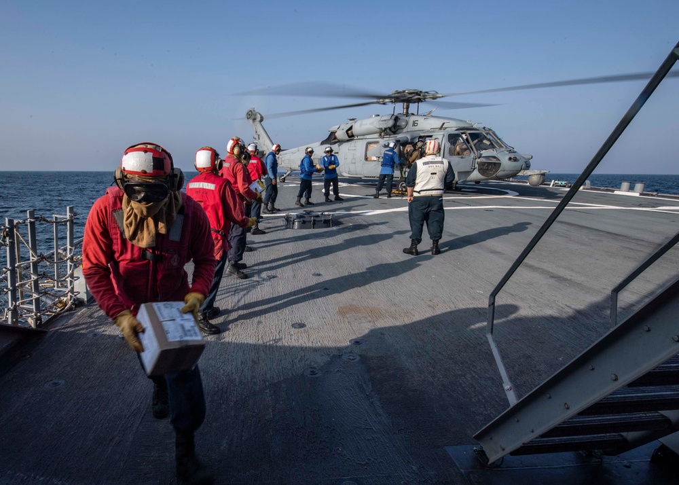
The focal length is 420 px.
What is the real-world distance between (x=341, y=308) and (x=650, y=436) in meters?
3.00

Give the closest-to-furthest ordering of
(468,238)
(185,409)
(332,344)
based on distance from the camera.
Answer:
(185,409), (332,344), (468,238)

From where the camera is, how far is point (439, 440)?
258 centimetres

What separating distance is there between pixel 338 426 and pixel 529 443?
1.14 m

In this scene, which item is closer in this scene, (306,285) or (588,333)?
(588,333)

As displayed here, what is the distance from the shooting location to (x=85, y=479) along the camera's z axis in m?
2.25

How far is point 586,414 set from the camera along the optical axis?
2.06 meters

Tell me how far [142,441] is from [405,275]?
13.4 ft

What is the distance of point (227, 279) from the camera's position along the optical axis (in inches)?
225

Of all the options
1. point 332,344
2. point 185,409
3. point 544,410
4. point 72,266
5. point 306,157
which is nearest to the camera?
point 544,410

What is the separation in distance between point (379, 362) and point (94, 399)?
216 cm

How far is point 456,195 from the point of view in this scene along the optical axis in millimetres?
16031

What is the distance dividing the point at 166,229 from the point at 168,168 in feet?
1.13

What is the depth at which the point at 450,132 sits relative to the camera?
15125 mm

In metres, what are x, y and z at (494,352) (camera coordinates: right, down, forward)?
(1.00, 0.71, 2.69)

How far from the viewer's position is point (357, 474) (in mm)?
2301

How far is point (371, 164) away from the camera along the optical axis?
17.7 meters

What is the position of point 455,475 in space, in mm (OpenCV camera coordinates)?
(643, 1283, 2297)

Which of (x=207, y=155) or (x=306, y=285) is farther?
(x=306, y=285)

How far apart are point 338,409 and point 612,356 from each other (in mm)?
1800

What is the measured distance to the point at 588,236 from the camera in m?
8.33

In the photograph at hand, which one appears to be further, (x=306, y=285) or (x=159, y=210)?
(x=306, y=285)

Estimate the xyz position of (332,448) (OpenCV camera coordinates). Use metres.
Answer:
(-0.04, 1.24, 2.51)
